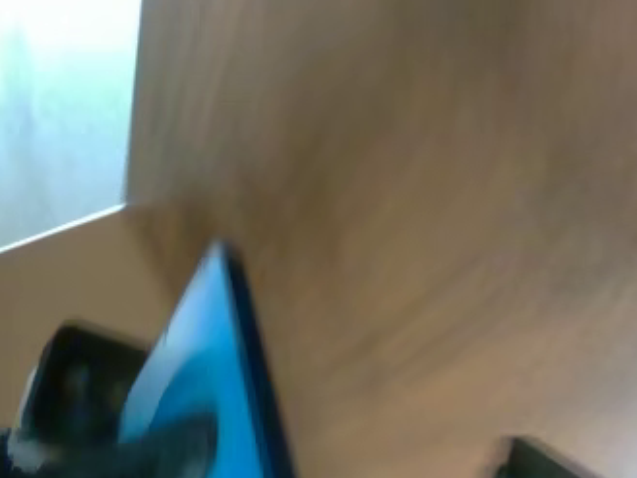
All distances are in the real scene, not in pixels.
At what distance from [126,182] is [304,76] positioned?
0.540 meters

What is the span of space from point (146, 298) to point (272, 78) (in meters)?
0.537

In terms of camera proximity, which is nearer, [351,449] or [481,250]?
[481,250]

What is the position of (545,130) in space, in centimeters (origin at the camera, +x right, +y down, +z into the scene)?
(9.3, -4.5, 26.8)

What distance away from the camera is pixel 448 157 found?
1.056 ft

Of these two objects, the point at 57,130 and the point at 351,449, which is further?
the point at 57,130

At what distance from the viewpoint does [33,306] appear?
2.753ft

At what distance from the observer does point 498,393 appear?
35.3 cm

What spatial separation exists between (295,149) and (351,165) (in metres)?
0.066

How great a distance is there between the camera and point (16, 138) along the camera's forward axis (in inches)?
26.43

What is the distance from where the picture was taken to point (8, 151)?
685mm

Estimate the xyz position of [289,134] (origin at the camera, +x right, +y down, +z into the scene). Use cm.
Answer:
(-2.2, -7.4, 44.5)

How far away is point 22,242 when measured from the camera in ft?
2.860

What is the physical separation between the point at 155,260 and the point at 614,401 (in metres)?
0.711

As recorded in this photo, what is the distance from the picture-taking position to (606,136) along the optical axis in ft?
0.809

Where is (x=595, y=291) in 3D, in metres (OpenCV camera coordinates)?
(0.116, 0.022, 0.275)

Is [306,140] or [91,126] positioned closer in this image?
[306,140]

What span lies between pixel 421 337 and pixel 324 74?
0.567 feet

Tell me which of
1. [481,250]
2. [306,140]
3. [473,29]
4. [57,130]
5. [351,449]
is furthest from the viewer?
[57,130]

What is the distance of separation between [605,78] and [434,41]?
0.087m

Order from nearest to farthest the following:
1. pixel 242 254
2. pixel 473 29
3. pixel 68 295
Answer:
pixel 473 29, pixel 242 254, pixel 68 295

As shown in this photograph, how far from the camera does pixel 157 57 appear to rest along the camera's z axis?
0.610m

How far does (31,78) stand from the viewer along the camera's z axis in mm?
603
